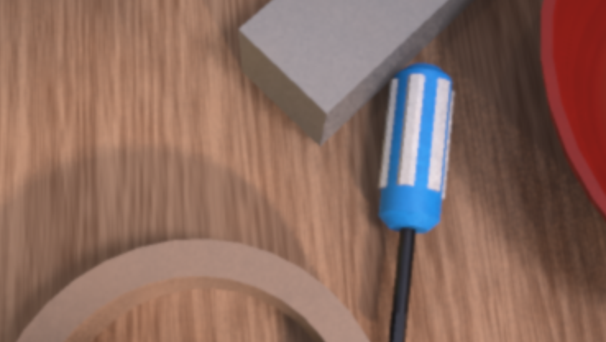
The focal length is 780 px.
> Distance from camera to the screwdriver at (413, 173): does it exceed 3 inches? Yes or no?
Yes.
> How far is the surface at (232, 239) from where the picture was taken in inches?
8.6 inches.
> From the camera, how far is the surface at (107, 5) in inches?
9.3 inches.
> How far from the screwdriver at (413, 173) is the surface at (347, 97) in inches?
1.0 inches.
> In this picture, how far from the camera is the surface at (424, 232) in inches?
8.4 inches.
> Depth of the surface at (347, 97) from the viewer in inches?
8.0 inches.
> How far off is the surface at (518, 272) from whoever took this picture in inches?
8.6 inches.
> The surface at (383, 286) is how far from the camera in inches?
8.5 inches.
